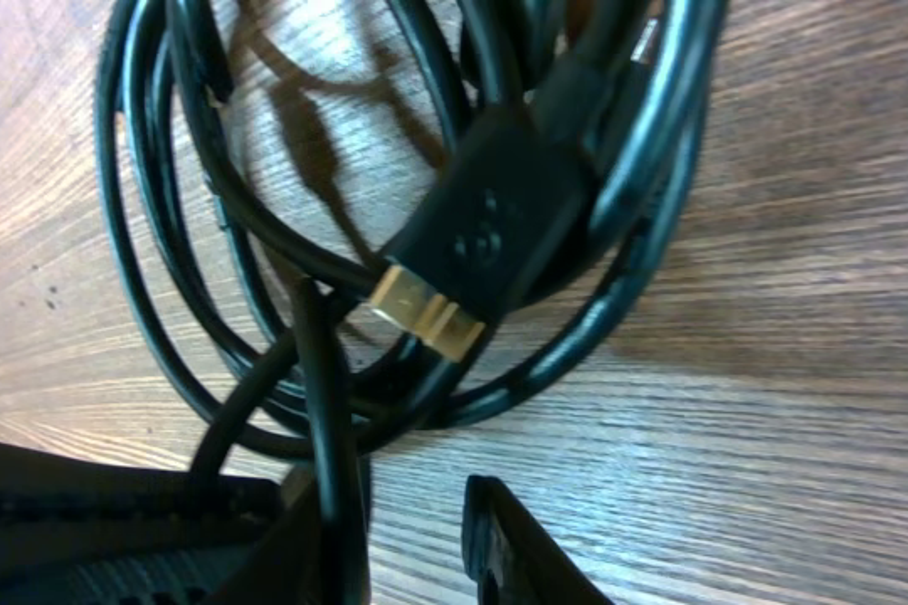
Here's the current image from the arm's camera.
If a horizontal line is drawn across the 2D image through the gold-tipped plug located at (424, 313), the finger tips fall below it.
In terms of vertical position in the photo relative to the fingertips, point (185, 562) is further down.
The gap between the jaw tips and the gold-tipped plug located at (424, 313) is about 3.5 centimetres.
